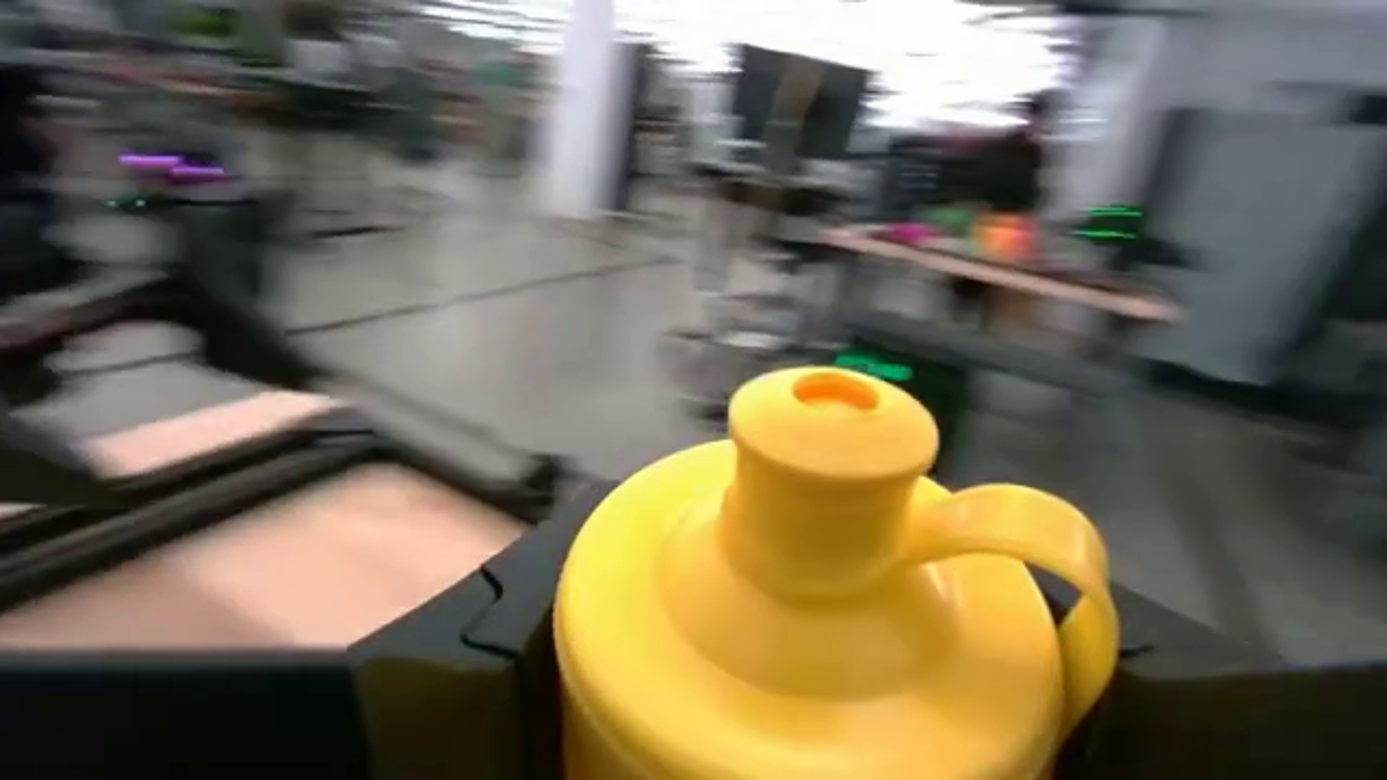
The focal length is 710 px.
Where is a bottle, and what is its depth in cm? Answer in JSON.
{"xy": [807, 638], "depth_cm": 5.5}
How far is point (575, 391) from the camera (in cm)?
304.9
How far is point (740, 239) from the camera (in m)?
3.789
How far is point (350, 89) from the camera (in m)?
4.500
